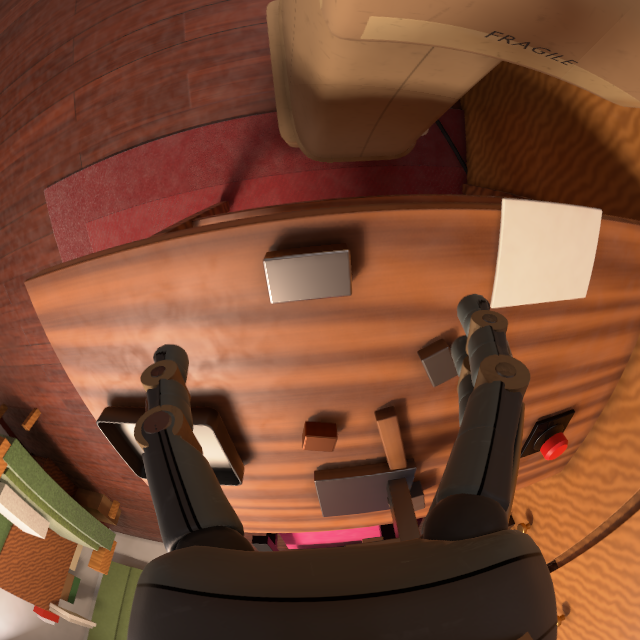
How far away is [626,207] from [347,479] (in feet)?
2.013

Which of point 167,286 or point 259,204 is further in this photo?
point 259,204

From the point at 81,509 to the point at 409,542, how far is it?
8.916ft

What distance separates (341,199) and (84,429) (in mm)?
2043

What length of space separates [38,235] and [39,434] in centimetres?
177.6

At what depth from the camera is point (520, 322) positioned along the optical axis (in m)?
0.256

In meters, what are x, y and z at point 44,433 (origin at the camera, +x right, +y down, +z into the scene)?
(-2.142, 0.882, 1.513)

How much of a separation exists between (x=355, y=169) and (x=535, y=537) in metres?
1.176

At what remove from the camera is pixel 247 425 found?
307 millimetres

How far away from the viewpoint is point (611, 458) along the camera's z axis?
0.318 meters

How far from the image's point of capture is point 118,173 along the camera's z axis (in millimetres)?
777

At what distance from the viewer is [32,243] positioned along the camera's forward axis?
86.7 cm

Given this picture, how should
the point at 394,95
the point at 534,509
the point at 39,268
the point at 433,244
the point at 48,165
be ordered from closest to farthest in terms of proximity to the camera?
the point at 433,244 → the point at 394,95 → the point at 534,509 → the point at 48,165 → the point at 39,268

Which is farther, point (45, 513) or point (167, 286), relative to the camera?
point (45, 513)

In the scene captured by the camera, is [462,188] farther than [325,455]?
Yes

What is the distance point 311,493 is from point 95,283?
38.2cm

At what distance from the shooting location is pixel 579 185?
38.6 centimetres

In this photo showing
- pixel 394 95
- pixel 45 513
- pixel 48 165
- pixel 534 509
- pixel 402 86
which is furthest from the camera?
pixel 45 513

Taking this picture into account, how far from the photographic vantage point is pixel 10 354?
115.0 centimetres

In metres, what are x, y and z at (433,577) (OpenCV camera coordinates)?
(0.015, 0.033, 0.027)

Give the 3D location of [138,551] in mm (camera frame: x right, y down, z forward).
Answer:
(-2133, 2721, 2320)

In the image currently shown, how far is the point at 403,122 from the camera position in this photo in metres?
0.414

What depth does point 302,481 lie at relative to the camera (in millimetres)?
367
